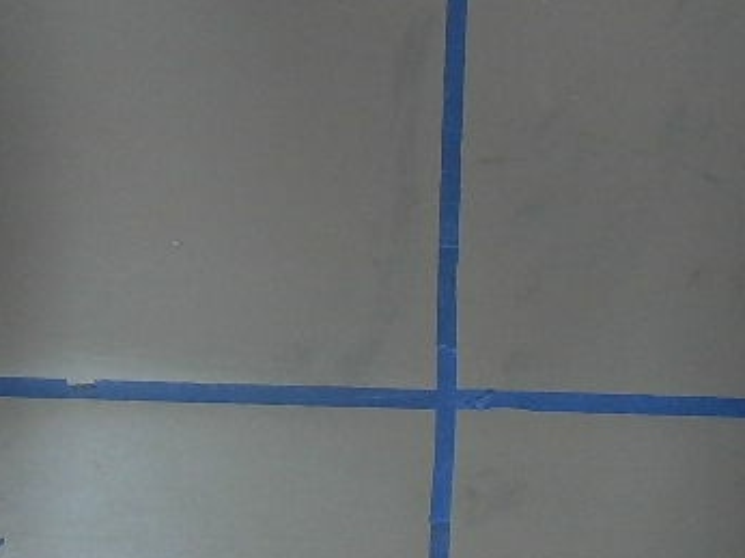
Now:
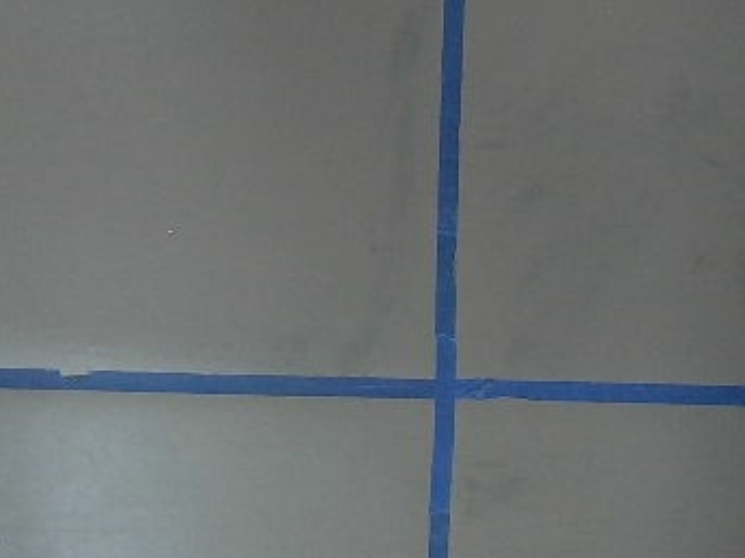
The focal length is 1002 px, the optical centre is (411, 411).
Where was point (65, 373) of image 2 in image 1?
[72, 382]
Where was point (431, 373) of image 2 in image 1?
[432, 384]
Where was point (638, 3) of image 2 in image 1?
[636, 22]
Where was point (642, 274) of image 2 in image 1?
[640, 287]
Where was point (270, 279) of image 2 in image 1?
[274, 290]
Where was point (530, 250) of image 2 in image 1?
[530, 264]
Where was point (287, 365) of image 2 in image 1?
[290, 375]
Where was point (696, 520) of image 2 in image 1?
[693, 530]
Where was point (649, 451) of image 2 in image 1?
[646, 461]
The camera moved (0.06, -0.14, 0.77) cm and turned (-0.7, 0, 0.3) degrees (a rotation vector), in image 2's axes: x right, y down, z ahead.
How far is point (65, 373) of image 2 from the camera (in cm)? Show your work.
Same point in image 1: (72, 382)
Lens distortion: small
With the camera's turn undone = (72, 382) rotated by (0.7, 0, -0.3) degrees = (72, 372)
Parallax in x = 72 - 65 = 7 px, too small to triangulate
Estimated depth ≈ 49.8 cm
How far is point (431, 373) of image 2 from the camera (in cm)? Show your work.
Same point in image 1: (432, 384)
Lens distortion: small
With the camera's turn undone = (432, 384) rotated by (0.7, 0, -0.3) degrees = (432, 372)
Parallax in x = 432 - 431 = 1 px, too small to triangulate
Estimated depth ≈ 49.9 cm
